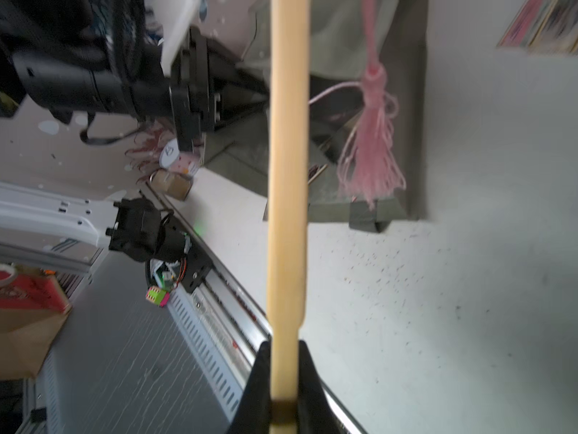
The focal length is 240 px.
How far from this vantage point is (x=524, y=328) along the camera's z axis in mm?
242

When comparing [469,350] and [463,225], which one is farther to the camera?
[463,225]

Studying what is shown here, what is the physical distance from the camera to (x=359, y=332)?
0.31 metres

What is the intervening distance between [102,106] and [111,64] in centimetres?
4.2

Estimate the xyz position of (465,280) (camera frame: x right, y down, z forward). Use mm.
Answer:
(195, 65, 276)

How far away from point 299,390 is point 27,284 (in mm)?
959

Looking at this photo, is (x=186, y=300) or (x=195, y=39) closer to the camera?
(x=195, y=39)

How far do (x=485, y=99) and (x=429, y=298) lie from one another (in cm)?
26.3

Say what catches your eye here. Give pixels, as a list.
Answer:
- pink tassel [371, 161]

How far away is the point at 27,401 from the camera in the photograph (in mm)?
593

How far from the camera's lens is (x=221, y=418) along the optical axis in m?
0.35

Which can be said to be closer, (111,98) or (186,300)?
(111,98)

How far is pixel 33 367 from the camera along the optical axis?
0.62m

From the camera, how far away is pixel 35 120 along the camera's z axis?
51.1 centimetres

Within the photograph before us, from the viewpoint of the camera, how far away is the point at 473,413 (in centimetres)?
23.7

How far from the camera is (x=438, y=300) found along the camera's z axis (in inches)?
11.07

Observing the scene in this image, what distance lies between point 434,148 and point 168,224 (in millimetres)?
542

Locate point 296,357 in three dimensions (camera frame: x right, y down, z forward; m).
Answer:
(0.002, 0.037, 0.069)
